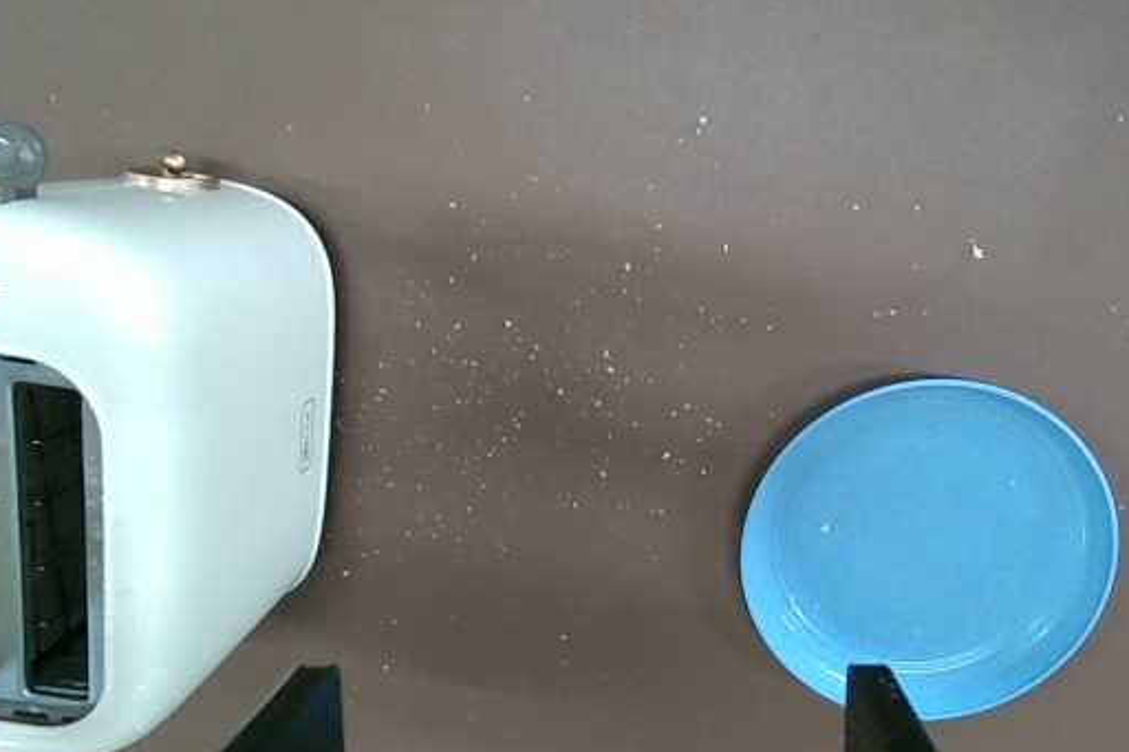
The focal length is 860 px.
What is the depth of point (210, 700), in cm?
51.6
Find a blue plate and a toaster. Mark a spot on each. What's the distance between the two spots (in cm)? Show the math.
Blue plate: pixel (931, 536), depth ≈ 46.7 cm
Toaster: pixel (137, 323), depth ≈ 29.4 cm
Difference across the image ≈ 34.9 cm
Depth difference = 46.7 - 29.4 = 17.3 cm
Total distance = √(difference across the image² + depth difference²) = √(34.9² + 17.3²) = 39.0 cm
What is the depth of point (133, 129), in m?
0.433
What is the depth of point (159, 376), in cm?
30.0
